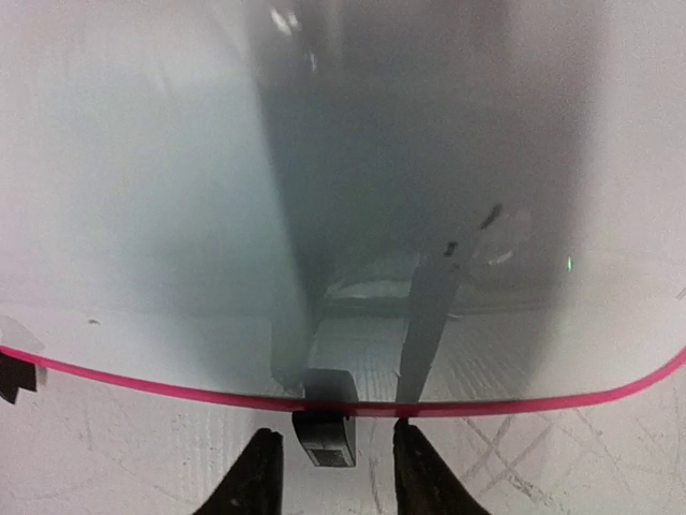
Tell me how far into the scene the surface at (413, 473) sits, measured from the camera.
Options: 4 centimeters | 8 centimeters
8 centimeters
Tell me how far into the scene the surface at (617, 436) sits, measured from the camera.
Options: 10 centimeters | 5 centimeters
10 centimeters
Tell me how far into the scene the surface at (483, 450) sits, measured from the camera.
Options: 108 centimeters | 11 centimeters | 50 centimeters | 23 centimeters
11 centimeters
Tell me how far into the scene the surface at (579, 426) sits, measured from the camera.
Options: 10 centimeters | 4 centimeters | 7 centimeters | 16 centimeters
10 centimeters
